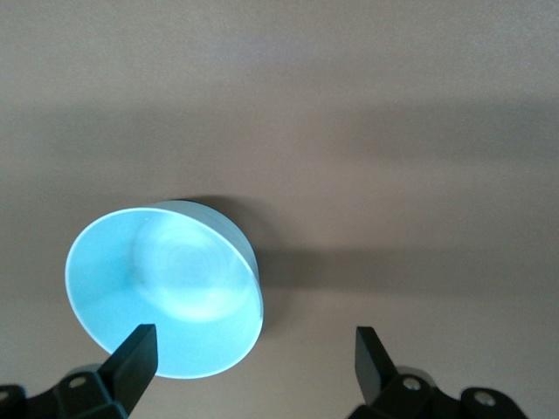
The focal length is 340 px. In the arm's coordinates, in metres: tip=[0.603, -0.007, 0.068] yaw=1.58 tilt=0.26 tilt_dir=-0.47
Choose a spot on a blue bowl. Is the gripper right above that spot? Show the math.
Blue bowl: pixel (169, 264)
Spot straight below the gripper: (276, 264)
Offset right in the image: about -0.076 m
Offset up in the image: about -0.003 m
Image right, in the arm's axes = (cos(yaw), sin(yaw)) = (cos(1.58), sin(1.58)) = (-0.009, 1.000)
Image up, in the arm's axes = (-sin(yaw), cos(yaw)) = (-1.000, -0.009)
Move = offset right * image right + offset up * image up = -0.076 * (-0.009, 1.000) + (-0.003) * (-1.000, -0.009) = (0.004, -0.076) m
New position = tip + move = (0.603, -0.007) + (0.004, -0.076) = (0.607, -0.083) m
Distance to move = sqrt(0.004^2 + (-0.076)^2) = 0.076 m
Lined up (within 0.02 m)? 0.076 >= 0.02, so no
